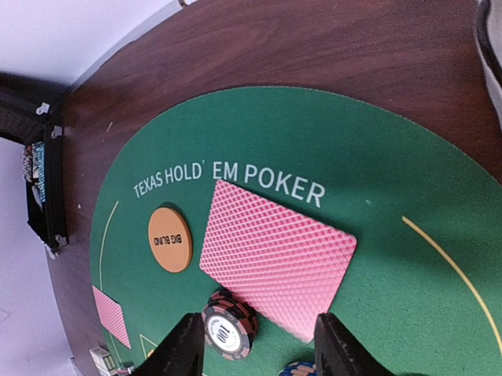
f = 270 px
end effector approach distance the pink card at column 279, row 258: 4.8 centimeters
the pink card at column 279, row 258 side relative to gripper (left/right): Right
